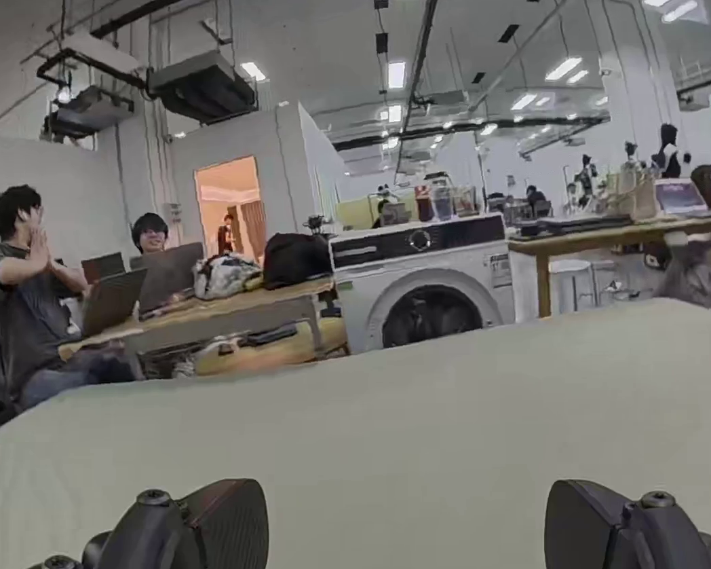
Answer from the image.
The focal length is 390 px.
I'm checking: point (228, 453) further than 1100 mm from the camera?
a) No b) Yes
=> a
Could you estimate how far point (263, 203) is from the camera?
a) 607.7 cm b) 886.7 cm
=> a
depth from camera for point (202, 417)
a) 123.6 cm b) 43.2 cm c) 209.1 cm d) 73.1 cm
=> d
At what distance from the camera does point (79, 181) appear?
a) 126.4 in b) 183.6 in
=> b
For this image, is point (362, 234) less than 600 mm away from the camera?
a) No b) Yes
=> a
